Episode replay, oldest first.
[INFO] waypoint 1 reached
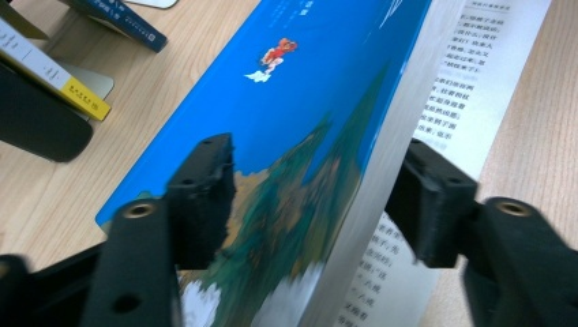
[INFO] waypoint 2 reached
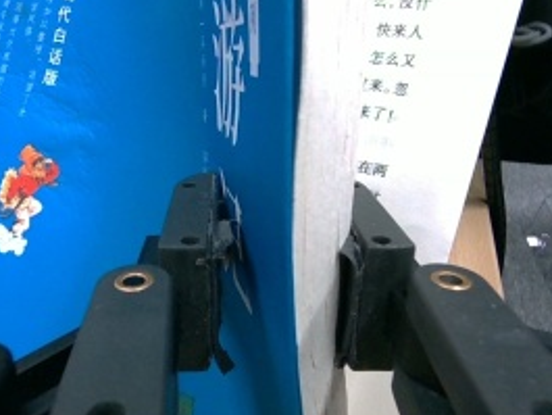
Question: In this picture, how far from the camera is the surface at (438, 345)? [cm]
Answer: 6.7 cm

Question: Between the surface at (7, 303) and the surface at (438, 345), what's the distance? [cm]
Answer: 15.5 cm

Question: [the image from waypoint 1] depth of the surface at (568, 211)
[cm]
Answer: 14.3 cm

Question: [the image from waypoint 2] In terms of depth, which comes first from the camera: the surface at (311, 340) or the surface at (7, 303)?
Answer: the surface at (311, 340)

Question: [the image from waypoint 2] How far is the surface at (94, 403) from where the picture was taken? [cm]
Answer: 4.6 cm

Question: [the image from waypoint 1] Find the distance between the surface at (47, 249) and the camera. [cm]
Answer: 19.9 cm

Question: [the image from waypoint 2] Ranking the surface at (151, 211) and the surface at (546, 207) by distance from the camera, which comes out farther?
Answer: the surface at (546, 207)

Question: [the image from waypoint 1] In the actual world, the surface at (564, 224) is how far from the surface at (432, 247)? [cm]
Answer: 11.5 cm

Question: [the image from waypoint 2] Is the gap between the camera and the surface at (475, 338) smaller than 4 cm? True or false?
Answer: false

